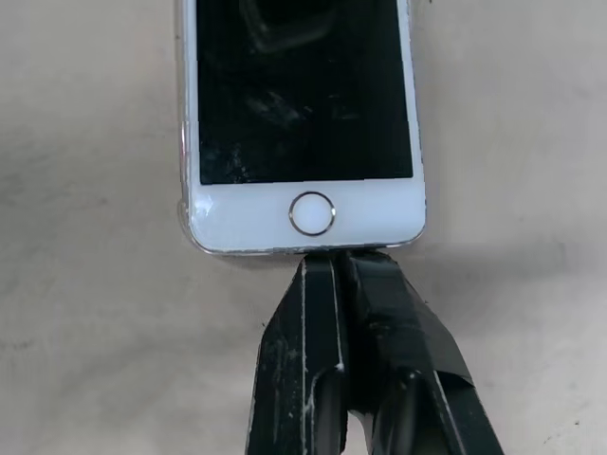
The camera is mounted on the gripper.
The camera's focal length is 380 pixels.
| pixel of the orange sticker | no orange sticker visible |
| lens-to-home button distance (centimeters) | 8.7 |
